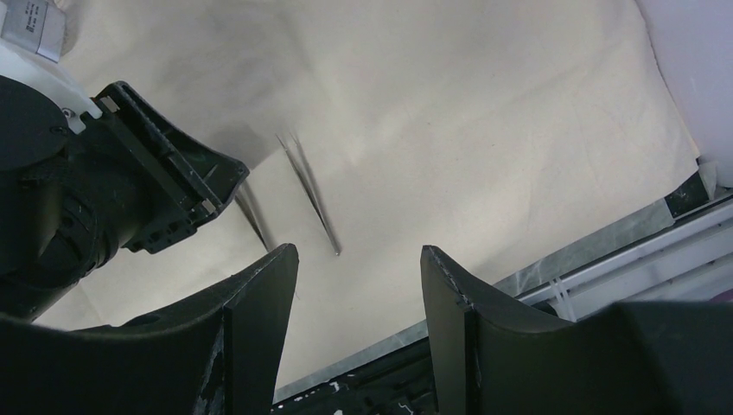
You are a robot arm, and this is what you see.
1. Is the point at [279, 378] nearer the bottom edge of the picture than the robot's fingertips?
Yes.
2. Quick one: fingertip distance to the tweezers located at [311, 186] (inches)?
The fingertips are 7.8 inches from the tweezers located at [311, 186].
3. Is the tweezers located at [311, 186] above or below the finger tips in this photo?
The tweezers located at [311, 186] appears above the finger tips in the photo.
